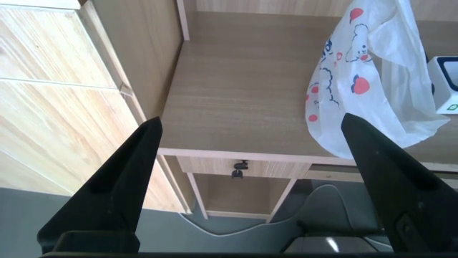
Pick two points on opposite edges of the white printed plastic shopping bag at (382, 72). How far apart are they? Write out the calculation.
True size ≈ 24.3 cm
Edge pixels: (306, 98), (425, 58)
Apparent size = √((425 − 306)² + (98 − 58)²) = 126 px
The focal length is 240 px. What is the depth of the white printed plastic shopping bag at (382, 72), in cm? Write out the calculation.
Depth = focal length × true size / apparent size = 240 × 24.3 / 126 = 46.3 cm
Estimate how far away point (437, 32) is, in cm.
67.4
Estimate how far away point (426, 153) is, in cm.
45.9
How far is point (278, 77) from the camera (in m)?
0.561
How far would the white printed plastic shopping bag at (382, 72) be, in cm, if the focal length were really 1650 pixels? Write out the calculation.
Depth = focal length × true size / apparent size = 1650 × 24.3 / 126 = 318.2 cm
